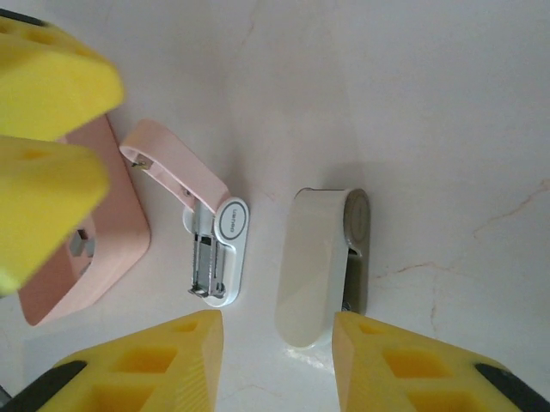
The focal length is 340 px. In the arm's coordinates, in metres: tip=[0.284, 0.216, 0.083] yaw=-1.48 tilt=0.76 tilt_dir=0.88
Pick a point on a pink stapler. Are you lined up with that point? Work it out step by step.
Pink stapler: at (196, 210)
Spot straight below the gripper: (333, 300)
Error right in the image ≈ -0.086 m
Error up in the image ≈ 0.034 m
Image right, in the arm's axes = (cos(yaw), sin(yaw)) = (cos(-1.48), sin(-1.48)) = (0.091, -0.996)
Image up, in the arm's axes = (-sin(yaw), cos(yaw)) = (0.996, 0.091)
Move = error right · image right + error up · image up = -0.086 · (0.091, -0.996) + 0.034 · (0.996, 0.091) = (0.026, 0.089) m
Target = tip + move = (0.284, 0.216) + (0.026, 0.089) = (0.310, 0.305) m
Distance to move = √(0.026² + 0.089²) = 0.093 m
Lined up (within 0.02 m)? 0.093 ≥ 0.02, so no
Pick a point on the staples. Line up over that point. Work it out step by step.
Staples: at (82, 245)
Spot straight below the gripper: (333, 300)
Error right in the image ≈ -0.242 m
Error up in the image ≈ 0.007 m
Image right, in the arm's axes = (cos(yaw), sin(yaw)) = (cos(-1.48), sin(-1.48)) = (0.091, -0.996)
Image up, in the arm's axes = (-sin(yaw), cos(yaw)) = (0.996, 0.091)
Move = error right · image right + error up · image up = -0.242 · (0.091, -0.996) + 0.007 · (0.996, 0.091) = (-0.015, 0.242) m
Target = tip + move = (0.284, 0.216) + (-0.015, 0.242) = (0.269, 0.458) m
Distance to move = √((-0.015)² + 0.242²) = 0.242 m
Already lined up (within 0.02 m)? 0.242 ≥ 0.02, so no
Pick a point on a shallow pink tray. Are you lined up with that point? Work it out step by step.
Shallow pink tray: at (121, 215)
Spot straight below the gripper: (333, 300)
Error right in the image ≈ -0.158 m
Error up in the image ≈ 0.031 m
Image right, in the arm's axes = (cos(yaw), sin(yaw)) = (cos(-1.48), sin(-1.48)) = (0.091, -0.996)
Image up, in the arm's axes = (-sin(yaw), cos(yaw)) = (0.996, 0.091)
Move = error right · image right + error up · image up = -0.158 · (0.091, -0.996) + 0.031 · (0.996, 0.091) = (0.016, 0.160) m
Target = tip + move = (0.284, 0.216) + (0.016, 0.160) = (0.300, 0.376) m
Distance to move = √(0.016² + 0.160²) = 0.161 m
Lined up (within 0.02 m)? 0.161 ≥ 0.02, so no
